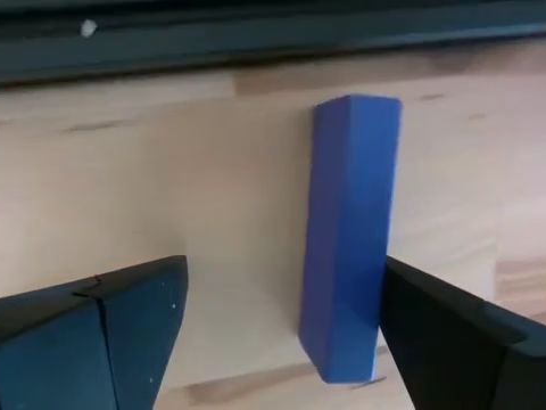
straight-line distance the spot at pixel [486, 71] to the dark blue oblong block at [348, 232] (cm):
7.4
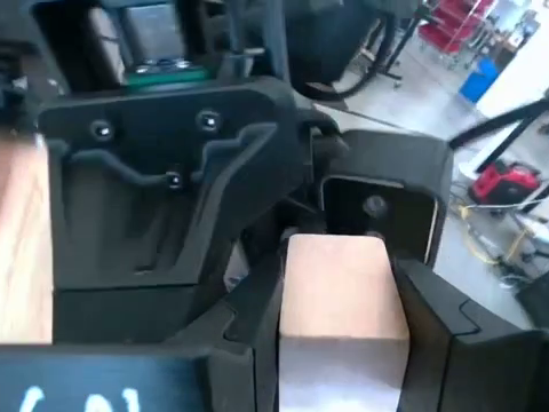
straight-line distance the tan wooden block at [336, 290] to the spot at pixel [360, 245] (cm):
1.7
